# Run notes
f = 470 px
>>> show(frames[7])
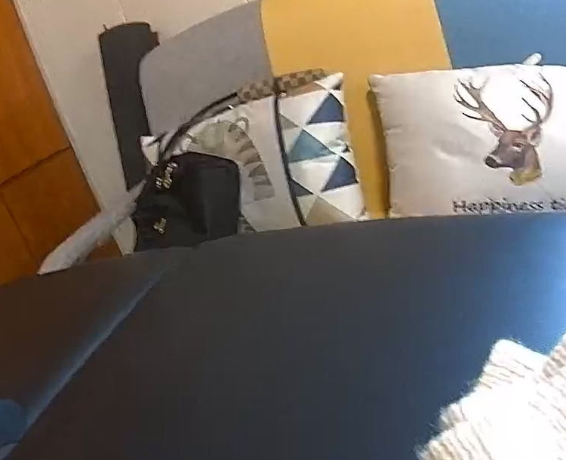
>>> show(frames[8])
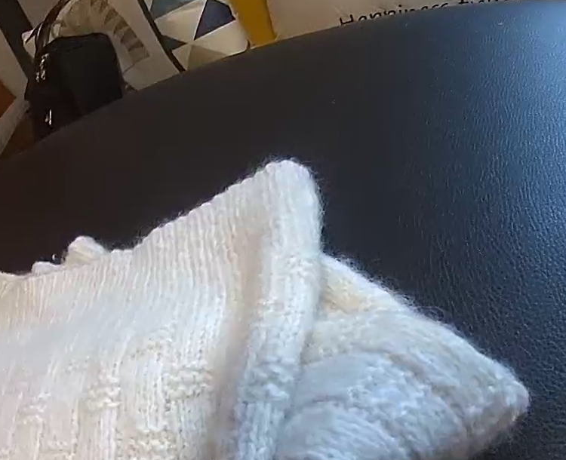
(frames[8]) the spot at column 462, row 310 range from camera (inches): 6
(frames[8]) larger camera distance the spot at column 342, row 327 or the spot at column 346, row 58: spot at column 346, row 58
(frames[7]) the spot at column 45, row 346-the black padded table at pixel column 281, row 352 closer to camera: black padded table at pixel column 281, row 352
